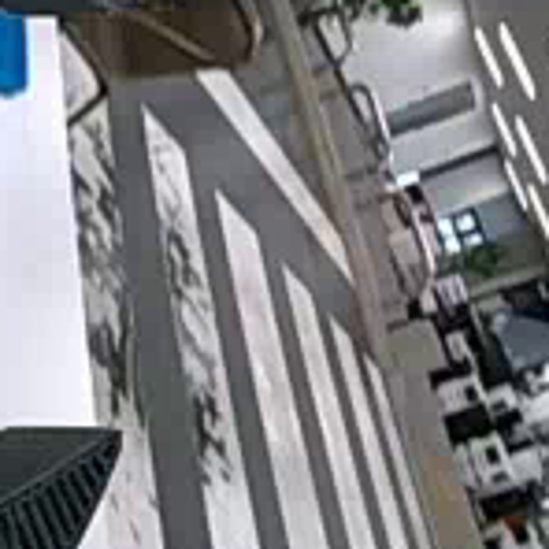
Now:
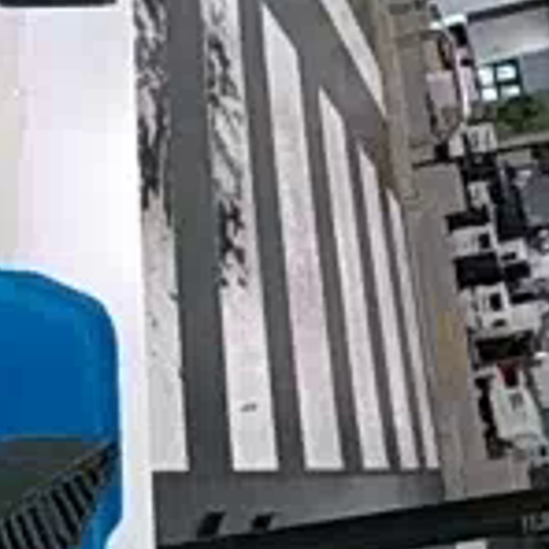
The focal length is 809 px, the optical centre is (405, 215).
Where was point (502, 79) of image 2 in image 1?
[462, 230]
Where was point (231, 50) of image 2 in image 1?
[190, 241]
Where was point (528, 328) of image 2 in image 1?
[531, 477]
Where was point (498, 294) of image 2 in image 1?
[494, 446]
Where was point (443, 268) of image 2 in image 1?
[433, 428]
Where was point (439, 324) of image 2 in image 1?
[437, 488]
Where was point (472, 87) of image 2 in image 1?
[435, 241]
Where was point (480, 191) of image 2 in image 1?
[458, 342]
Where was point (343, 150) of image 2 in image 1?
[314, 322]
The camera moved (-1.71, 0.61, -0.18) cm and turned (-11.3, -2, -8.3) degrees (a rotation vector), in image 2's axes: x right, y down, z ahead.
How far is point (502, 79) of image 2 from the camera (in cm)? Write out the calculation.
Same point in image 1: (462, 230)
Lens distortion: small
Without the rotation = (462, 230) rotated by (11.3, 2, 8.3) degrees = (500, 80)
Parallax in x = 500 − 502 = -2 px, too small to triangulate
Depth ≈ 743.1 cm
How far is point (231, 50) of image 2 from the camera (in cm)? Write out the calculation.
Same point in image 1: (190, 241)
Lens distortion: small
Without the rotation = (190, 241) rotated by (11.3, 2, 8.3) degrees = (227, 51)
Parallax in x = 227 − 231 = -4 px, too small to triangulate
Depth ≈ 340.4 cm
